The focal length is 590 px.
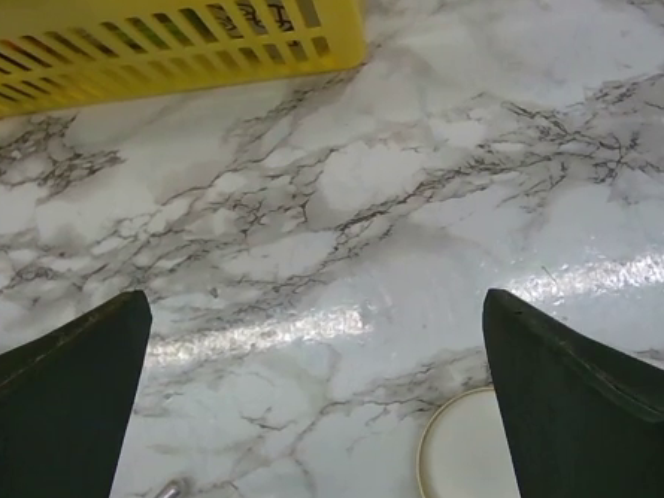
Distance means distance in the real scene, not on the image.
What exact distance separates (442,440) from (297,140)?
0.202 meters

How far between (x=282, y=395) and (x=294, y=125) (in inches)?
6.71

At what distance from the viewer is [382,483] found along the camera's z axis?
330mm

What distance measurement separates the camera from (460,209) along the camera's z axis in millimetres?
347

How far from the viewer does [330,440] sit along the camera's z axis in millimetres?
340

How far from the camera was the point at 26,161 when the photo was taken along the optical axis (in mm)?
426

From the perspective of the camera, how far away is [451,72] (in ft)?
1.191

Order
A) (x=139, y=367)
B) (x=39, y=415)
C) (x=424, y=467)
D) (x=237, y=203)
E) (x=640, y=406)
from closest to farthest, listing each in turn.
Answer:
1. (x=640, y=406)
2. (x=39, y=415)
3. (x=139, y=367)
4. (x=424, y=467)
5. (x=237, y=203)

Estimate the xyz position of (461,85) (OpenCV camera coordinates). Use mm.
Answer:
(81, -102, 360)

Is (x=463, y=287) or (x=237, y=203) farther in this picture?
(x=237, y=203)

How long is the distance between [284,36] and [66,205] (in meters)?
0.204

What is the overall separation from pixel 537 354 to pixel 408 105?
0.281 metres

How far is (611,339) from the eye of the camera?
0.315 meters

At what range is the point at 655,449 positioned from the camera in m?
0.069

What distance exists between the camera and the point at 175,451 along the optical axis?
0.361m

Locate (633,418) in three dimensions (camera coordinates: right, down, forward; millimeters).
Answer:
(38, 21, 73)

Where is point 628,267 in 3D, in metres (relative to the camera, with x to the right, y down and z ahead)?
(0.163, 0.010, 0.319)

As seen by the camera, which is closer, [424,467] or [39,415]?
[39,415]

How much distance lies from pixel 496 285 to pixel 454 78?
0.132 metres

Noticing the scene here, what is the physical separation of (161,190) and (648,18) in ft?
1.062

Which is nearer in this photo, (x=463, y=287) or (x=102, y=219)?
(x=463, y=287)

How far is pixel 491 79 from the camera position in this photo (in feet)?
1.169

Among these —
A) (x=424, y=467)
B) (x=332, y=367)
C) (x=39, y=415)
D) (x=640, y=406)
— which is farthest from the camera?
(x=332, y=367)
